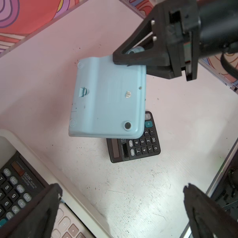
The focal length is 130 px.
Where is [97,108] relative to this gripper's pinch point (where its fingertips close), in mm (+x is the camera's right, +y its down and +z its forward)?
(-31, -63, 85)

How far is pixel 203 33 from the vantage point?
131 millimetres

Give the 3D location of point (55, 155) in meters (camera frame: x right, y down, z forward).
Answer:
(-0.167, 0.089, 0.355)

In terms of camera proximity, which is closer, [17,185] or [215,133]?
[17,185]

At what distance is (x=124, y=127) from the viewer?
0.528 feet

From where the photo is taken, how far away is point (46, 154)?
0.353 meters

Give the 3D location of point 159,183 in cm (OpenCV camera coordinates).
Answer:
(10.7, 15.9, 35.0)

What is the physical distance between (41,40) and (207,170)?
64.5 cm

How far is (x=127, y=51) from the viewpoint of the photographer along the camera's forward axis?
179 millimetres

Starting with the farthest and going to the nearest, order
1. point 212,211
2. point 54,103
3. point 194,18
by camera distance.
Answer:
1. point 54,103
2. point 194,18
3. point 212,211

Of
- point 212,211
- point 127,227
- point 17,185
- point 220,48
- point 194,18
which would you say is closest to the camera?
point 212,211

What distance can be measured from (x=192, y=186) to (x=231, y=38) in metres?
0.141

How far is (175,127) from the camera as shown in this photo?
396mm

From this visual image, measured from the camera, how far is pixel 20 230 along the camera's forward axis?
6.5 centimetres

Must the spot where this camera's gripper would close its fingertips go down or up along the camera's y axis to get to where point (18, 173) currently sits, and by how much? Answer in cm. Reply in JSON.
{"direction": "down", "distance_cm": 5.4}

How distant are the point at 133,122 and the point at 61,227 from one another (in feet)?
0.876

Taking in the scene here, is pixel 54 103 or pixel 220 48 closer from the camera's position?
pixel 220 48

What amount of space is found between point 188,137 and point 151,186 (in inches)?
6.65

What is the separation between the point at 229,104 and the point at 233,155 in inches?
6.01

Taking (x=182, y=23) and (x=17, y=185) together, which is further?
(x=17, y=185)

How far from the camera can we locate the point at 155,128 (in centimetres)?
37.9

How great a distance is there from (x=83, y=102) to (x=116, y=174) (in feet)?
0.759

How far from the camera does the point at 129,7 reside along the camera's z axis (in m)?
0.530

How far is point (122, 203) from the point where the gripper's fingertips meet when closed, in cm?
27.8

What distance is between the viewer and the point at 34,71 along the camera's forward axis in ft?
1.378

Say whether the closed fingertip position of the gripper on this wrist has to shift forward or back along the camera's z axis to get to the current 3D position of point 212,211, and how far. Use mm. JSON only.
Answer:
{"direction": "back", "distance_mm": 27}

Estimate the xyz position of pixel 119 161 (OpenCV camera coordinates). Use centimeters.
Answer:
(0.0, 9.7, 32.8)
